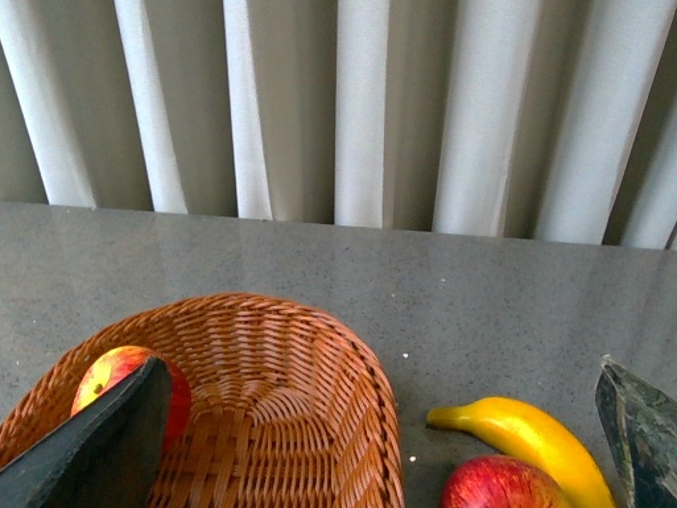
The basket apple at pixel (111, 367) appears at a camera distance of 333 millimetres.
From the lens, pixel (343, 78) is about 601 millimetres away.
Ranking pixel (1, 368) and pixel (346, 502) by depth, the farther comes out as pixel (1, 368).
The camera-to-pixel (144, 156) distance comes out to 723 millimetres.
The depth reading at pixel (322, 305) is 544 millimetres.
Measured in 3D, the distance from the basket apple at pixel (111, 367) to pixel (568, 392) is 358 millimetres.
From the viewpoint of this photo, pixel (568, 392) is 441 millimetres away.
